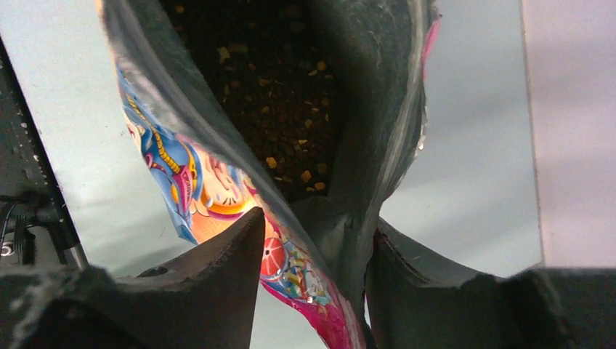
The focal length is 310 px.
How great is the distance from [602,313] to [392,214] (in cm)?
45.5

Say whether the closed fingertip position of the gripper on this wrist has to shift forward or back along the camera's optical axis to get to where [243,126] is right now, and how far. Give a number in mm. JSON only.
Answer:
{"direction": "forward", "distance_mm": 114}

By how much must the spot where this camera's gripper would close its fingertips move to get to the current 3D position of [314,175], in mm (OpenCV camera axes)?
(4, -17, 115)

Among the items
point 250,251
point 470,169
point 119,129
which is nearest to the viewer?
point 250,251

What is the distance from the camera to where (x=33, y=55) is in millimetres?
303

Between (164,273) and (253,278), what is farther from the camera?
(253,278)

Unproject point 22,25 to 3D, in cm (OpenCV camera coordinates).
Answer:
(-27.7, -14.4, 29.8)

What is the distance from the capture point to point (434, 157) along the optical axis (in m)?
0.490

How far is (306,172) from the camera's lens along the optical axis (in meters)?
0.262

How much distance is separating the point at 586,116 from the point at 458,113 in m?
0.209

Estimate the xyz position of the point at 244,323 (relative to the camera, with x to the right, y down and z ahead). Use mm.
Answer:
(-22, 49, 103)

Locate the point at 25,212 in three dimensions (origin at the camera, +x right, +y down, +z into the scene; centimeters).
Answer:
(-28.5, 3.8, 30.9)

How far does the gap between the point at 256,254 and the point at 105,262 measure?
0.308m

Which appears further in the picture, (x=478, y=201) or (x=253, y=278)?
(x=478, y=201)

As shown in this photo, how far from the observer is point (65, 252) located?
0.328m

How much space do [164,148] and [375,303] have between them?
7.28 inches

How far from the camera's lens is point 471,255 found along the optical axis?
54.2 cm

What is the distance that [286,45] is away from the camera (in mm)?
295

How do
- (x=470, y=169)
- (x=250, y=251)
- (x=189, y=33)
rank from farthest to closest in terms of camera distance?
(x=470, y=169) → (x=189, y=33) → (x=250, y=251)

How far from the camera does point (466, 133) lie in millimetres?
508

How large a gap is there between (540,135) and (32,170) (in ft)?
2.472

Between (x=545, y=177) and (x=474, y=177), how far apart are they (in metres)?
0.177

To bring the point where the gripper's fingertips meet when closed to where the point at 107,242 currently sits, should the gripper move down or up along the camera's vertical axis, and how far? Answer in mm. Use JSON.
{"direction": "down", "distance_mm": 57}

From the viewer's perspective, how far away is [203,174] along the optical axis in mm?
191

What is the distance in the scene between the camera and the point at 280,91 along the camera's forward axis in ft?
0.914

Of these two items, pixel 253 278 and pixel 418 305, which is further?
pixel 253 278

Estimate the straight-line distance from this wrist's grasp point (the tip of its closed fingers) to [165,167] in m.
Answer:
0.129
